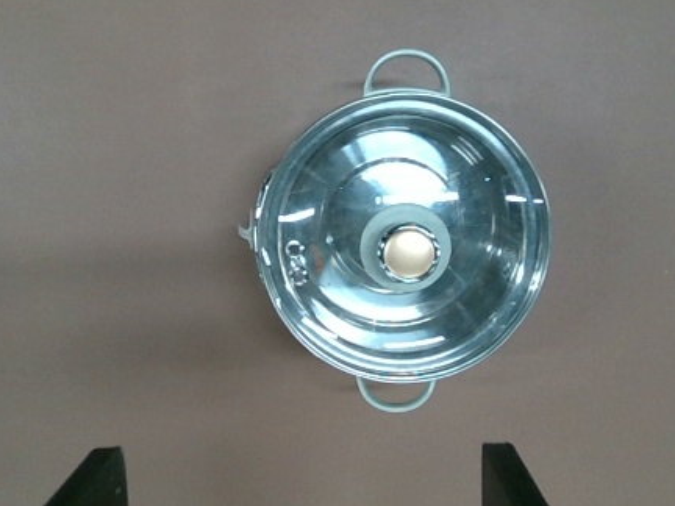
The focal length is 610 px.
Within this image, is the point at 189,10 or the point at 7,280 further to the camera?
the point at 7,280

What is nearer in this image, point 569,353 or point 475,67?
point 475,67

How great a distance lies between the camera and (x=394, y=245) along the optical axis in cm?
45.2

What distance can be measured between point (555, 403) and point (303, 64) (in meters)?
0.450

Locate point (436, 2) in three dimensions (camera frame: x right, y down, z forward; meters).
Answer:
(0.099, -0.250, 0.592)

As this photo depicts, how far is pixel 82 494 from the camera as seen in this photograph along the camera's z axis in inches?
5.01

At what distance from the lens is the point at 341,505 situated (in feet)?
2.246

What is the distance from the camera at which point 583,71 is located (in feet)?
1.971

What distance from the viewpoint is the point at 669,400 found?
65.8 centimetres

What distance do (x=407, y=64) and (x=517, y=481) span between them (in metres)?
0.530

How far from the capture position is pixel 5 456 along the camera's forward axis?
680mm

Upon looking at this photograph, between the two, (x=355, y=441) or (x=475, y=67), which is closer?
(x=475, y=67)

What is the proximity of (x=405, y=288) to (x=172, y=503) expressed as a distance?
40.8 centimetres

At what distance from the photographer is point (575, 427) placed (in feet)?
2.182

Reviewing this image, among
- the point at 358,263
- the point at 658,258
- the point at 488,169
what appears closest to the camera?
the point at 488,169

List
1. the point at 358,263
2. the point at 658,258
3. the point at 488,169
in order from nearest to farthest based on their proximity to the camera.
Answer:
the point at 488,169 < the point at 358,263 < the point at 658,258

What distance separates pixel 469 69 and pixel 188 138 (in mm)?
294

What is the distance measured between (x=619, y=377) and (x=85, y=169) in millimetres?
610

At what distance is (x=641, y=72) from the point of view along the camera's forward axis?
1.968ft

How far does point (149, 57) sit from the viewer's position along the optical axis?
0.605 meters

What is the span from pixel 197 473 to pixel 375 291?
0.303 meters

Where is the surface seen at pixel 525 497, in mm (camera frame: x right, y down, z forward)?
(38, 49, 121)

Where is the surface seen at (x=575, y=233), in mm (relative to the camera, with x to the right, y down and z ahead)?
(250, -21, 629)
